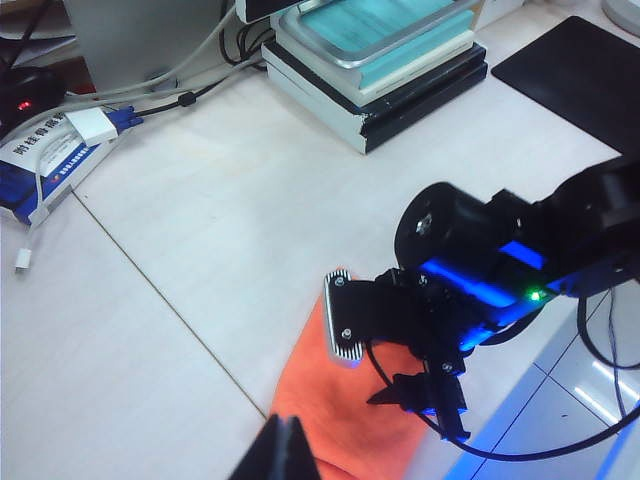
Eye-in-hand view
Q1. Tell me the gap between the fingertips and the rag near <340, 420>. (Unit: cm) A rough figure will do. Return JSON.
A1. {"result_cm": 34}

